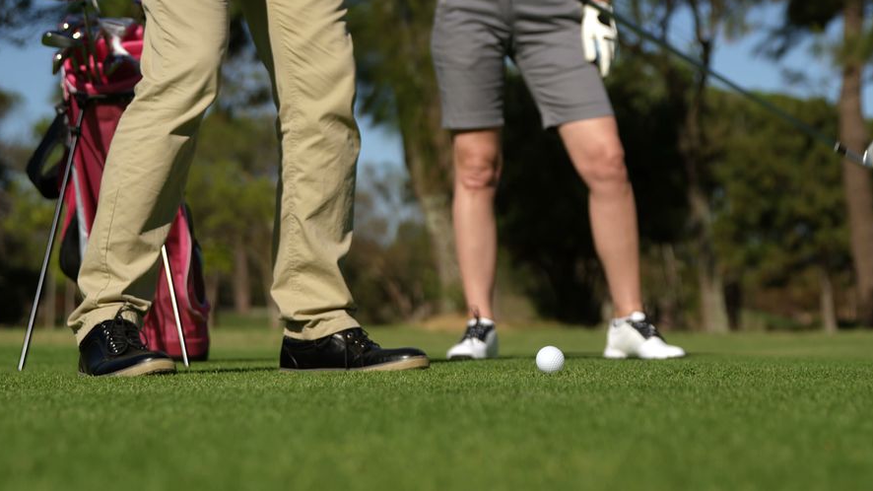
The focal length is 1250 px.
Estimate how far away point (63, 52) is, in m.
4.082
